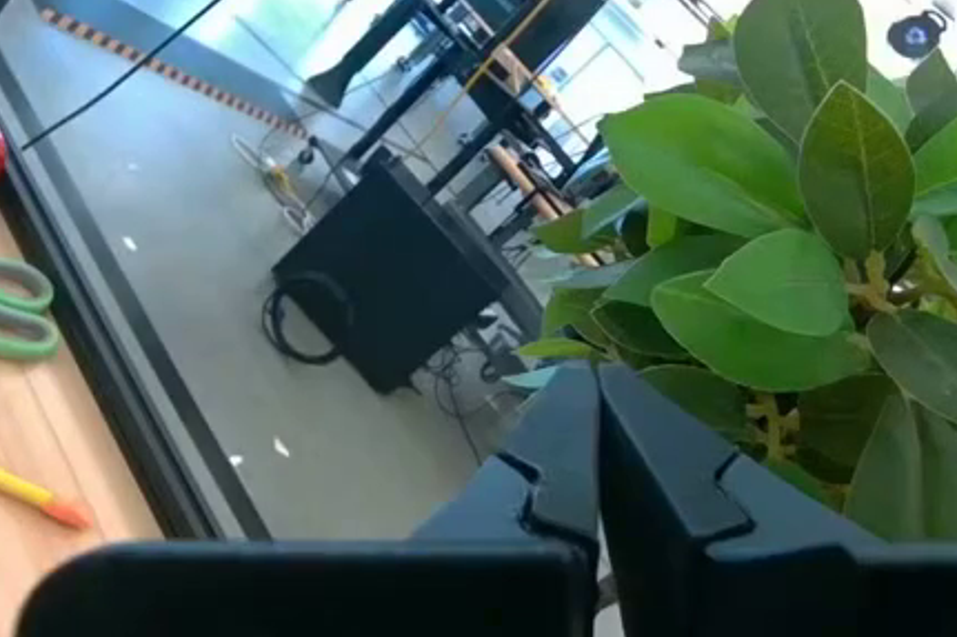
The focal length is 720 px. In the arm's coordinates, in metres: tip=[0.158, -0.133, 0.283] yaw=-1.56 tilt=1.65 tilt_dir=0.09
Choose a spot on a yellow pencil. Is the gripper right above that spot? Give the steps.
Yellow pencil: pixel (61, 507)
Where the gripper would land: below the image
Offset right in the image ≈ -0.057 m
Offset up in the image ≈ 0.218 m
Image right, in the arm's axes = (cos(yaw), sin(yaw)) = (cos(-1.56), sin(-1.56)) = (0.011, -1.000)
Image up, in the arm's axes = (-sin(yaw), cos(yaw)) = (1.000, 0.011)
Move = offset right × image right + offset up × image up = -0.057 × (0.011, -1.000) + 0.218 × (1.000, 0.011) = (0.217, 0.059) m
New position = tip + move = (0.158, -0.133) + (0.217, 0.059) = (0.375, -0.074) m
Distance to move = √(0.217² + 0.059²) = 0.225 m
Lined up (within 0.02 m)? 0.225 ≥ 0.02, so no
